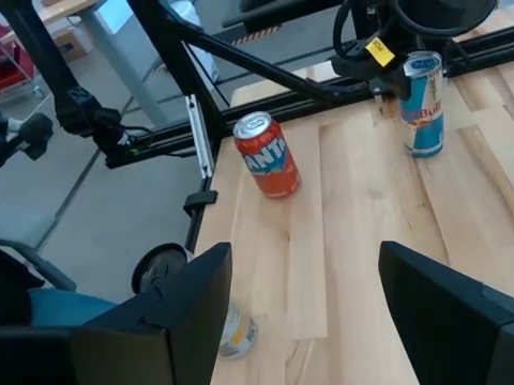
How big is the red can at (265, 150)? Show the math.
Real size ≈ 12.8 cm
Endpoints: (247, 114), (287, 194)
Size in the image = √((287 − 247)² + (194 − 114)²) = 89 px
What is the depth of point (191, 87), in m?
0.619
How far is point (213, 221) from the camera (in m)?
0.548
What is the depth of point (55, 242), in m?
2.191
